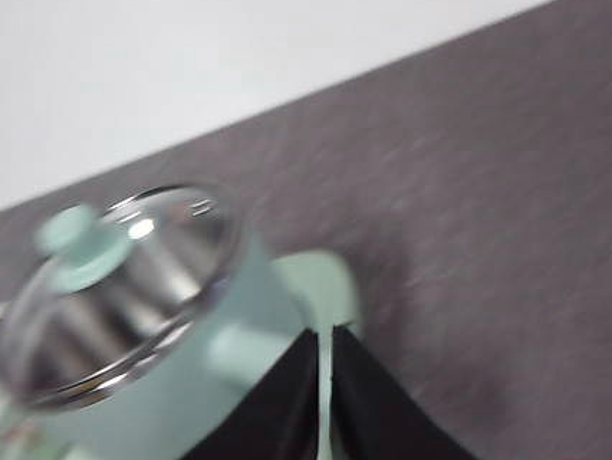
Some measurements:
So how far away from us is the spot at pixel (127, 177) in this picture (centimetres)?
84.9 centimetres
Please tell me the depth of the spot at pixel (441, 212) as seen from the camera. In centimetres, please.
50.1 centimetres
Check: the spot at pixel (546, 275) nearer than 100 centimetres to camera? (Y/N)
Y
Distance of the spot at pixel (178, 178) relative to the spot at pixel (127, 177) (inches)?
4.5 inches
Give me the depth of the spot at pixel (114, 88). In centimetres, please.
82.3 centimetres
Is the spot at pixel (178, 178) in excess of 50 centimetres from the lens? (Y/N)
Y
